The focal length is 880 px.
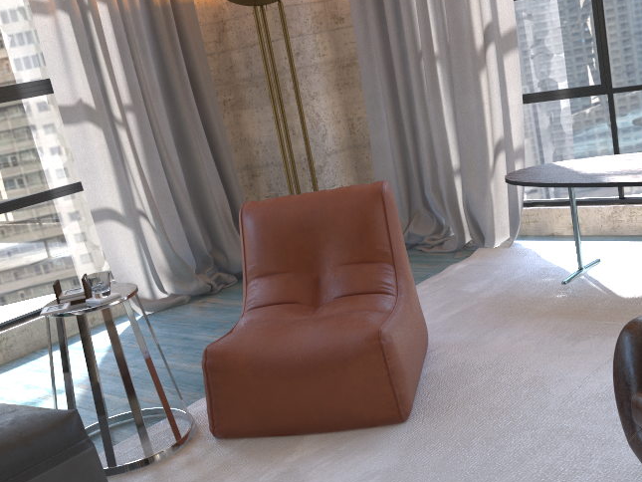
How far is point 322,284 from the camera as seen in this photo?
3656 millimetres

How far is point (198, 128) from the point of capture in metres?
5.60

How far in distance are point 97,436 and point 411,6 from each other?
3.17 metres

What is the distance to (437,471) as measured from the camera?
2733mm

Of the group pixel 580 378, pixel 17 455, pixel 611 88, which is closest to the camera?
pixel 17 455

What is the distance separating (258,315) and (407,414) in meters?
0.76

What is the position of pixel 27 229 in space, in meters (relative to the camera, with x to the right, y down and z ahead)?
(-1.69, -0.07, 5.06)

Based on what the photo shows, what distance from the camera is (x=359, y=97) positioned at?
6045mm

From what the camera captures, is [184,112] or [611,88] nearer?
[611,88]

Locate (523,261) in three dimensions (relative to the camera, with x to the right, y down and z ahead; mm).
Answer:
(1113, 113, 4890)

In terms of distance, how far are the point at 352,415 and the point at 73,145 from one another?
2745mm

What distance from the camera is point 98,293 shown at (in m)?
3.16

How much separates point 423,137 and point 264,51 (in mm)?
1111

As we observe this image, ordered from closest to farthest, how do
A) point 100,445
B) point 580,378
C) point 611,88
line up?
point 580,378
point 100,445
point 611,88

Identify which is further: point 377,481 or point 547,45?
point 547,45

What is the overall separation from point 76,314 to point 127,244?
7.23 feet

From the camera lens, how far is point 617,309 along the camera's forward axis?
384cm

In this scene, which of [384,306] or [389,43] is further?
[389,43]

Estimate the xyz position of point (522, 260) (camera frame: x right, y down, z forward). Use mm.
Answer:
(1113, 108, 4913)

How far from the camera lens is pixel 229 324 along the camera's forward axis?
4.79 m

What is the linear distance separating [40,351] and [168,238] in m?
1.01

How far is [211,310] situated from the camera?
515 cm

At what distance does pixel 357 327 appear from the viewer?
3.15 meters
